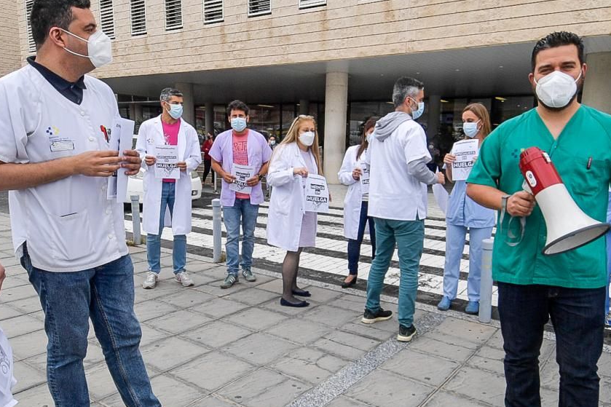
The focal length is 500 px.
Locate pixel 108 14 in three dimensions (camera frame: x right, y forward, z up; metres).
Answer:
(-8.41, 22.46, 8.08)

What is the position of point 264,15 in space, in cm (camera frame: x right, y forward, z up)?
(-133, 1717, 626)

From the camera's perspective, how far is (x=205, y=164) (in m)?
21.4

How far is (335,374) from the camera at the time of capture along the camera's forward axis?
3.61 meters

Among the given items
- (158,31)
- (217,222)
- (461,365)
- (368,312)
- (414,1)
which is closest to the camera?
(461,365)

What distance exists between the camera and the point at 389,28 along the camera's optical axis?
14.4 metres

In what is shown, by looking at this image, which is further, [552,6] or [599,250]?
[552,6]

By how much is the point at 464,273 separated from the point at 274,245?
2854mm

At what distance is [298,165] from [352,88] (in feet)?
59.8

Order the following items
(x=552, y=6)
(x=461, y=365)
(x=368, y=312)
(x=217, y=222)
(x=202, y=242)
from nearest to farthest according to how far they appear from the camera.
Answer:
(x=461, y=365) < (x=368, y=312) < (x=217, y=222) < (x=202, y=242) < (x=552, y=6)

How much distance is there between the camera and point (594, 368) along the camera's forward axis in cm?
231

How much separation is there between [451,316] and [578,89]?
308 centimetres

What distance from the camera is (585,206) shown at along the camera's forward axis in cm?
228

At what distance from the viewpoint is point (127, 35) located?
2168 centimetres

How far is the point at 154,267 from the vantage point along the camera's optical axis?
233 inches

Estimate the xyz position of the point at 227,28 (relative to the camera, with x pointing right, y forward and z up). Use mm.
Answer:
(-2709, 18174, 6138)

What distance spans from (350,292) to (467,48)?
9781mm

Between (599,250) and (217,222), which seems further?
(217,222)

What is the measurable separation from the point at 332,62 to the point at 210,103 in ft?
50.8

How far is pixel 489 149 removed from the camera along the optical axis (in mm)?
2550

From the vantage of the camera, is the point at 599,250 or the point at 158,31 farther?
the point at 158,31

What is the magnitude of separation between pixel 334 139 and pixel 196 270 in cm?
1191

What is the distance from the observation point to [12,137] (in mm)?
2262
